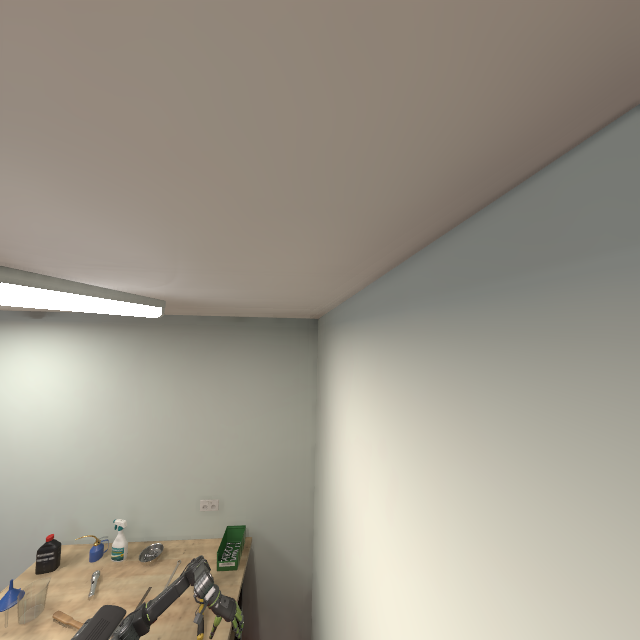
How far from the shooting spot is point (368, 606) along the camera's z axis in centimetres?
45.2

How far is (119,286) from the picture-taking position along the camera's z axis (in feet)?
1.971

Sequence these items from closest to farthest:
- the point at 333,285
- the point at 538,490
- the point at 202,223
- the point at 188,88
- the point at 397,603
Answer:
the point at 188,88 → the point at 538,490 → the point at 202,223 → the point at 397,603 → the point at 333,285

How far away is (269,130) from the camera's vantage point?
0.389ft

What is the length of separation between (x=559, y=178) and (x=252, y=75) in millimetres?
166

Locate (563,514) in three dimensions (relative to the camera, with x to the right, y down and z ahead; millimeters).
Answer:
(129, 103, 125)

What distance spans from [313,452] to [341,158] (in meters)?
2.228

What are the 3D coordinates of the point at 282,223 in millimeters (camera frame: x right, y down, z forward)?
(-35, -91, 222)

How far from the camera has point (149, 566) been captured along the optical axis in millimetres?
1675

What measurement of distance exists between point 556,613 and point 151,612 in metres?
1.825

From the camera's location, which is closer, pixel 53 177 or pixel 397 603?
pixel 53 177

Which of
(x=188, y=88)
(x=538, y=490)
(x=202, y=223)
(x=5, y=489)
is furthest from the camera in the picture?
(x=5, y=489)

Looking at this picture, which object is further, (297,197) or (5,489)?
(5,489)

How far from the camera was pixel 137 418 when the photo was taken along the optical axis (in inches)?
75.06

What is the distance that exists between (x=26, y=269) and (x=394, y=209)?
0.649 m

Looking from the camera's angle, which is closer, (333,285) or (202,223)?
(202,223)

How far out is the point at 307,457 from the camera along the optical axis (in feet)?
6.550

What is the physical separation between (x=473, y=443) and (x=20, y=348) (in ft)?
9.830

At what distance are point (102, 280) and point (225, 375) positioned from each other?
62.15 inches

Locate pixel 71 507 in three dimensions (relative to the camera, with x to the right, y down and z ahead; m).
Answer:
(-1.938, 1.462, 1.843)

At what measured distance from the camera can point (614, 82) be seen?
3.64 inches

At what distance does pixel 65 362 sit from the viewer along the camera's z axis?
74.12 inches

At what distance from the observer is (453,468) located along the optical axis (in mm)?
215
